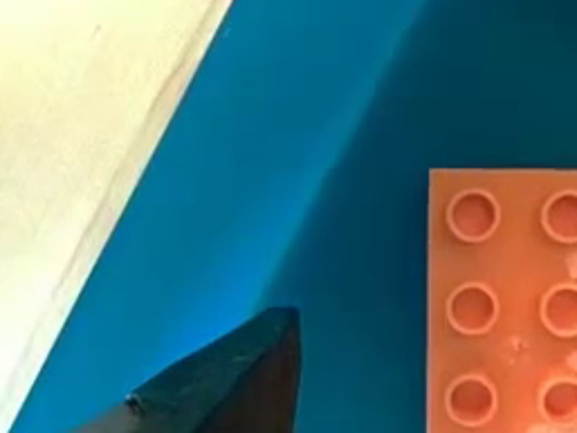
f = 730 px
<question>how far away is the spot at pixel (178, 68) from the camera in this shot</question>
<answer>The camera is separated from the spot at pixel (178, 68) by 15.5cm.</answer>
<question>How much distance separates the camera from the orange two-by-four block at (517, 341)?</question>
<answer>Looking through the camera, the orange two-by-four block at (517, 341) is about 11.4cm away.</answer>
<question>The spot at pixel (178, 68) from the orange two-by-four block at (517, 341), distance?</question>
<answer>A straight line from the spot at pixel (178, 68) to the orange two-by-four block at (517, 341) would be 8.8cm long.</answer>
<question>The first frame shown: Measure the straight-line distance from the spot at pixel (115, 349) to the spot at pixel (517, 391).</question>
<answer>Measured in 3D, the distance from the spot at pixel (115, 349) to the spot at pixel (517, 391) is 8.8cm.</answer>
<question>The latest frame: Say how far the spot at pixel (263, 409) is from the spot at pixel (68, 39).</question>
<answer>The distance separating the spot at pixel (263, 409) and the spot at pixel (68, 39) is roughly 10.2cm.</answer>
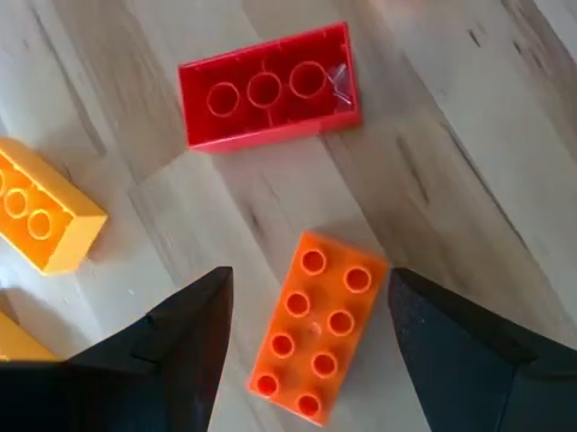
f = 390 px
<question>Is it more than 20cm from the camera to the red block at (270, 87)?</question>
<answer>no</answer>
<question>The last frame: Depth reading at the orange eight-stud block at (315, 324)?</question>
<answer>The orange eight-stud block at (315, 324) is at a depth of 13.5cm.</answer>
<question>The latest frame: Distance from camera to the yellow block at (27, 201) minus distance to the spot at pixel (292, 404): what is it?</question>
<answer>Compared with the spot at pixel (292, 404), the yellow block at (27, 201) is farther from the lens by 3.0cm.</answer>
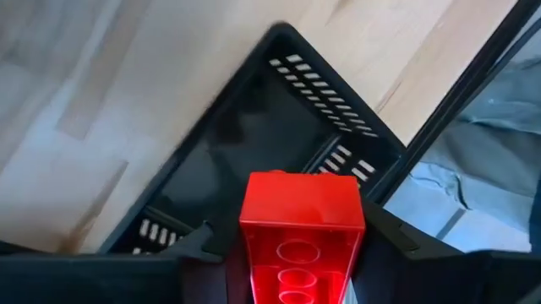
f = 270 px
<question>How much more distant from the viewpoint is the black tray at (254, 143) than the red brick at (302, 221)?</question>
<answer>Along the optical axis, the black tray at (254, 143) lies beyond the red brick at (302, 221) by 12.2cm.</answer>
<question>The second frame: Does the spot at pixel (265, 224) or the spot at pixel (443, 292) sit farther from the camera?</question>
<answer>Of the spot at pixel (265, 224) and the spot at pixel (443, 292), the more remote from the camera is the spot at pixel (265, 224).</answer>
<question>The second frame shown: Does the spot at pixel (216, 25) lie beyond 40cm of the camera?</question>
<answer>no</answer>
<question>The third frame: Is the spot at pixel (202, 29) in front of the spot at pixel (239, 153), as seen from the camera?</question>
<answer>yes</answer>
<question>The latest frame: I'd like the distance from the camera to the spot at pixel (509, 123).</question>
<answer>The distance from the camera to the spot at pixel (509, 123) is 25.4cm.</answer>
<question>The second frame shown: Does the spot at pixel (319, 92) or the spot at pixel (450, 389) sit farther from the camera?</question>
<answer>Of the spot at pixel (319, 92) and the spot at pixel (450, 389), the camera is farther from the spot at pixel (319, 92).</answer>
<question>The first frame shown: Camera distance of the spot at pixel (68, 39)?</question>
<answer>The spot at pixel (68, 39) appears at a camera distance of 15.9cm.</answer>
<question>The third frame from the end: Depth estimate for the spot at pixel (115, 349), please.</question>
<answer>The spot at pixel (115, 349) has a depth from the camera of 16.3cm.</answer>
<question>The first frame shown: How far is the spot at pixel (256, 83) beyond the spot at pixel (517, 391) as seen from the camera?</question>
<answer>From the camera, the spot at pixel (256, 83) is more distant than the spot at pixel (517, 391) by 3.7cm.</answer>
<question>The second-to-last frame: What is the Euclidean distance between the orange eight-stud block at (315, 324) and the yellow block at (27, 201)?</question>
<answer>The segment joining the orange eight-stud block at (315, 324) and the yellow block at (27, 201) has a length of 13.4cm.</answer>
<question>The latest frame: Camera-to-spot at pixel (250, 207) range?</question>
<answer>The spot at pixel (250, 207) is at a depth of 7.7cm.</answer>
